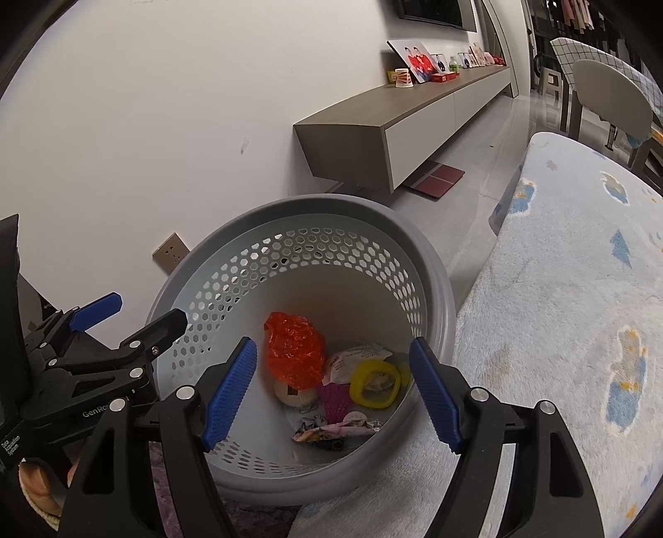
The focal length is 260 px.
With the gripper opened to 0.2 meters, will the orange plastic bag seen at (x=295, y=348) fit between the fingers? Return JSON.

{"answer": true}

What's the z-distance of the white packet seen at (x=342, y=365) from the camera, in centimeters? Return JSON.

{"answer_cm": 34.5}

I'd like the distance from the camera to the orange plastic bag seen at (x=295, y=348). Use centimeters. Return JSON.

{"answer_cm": 31.1}

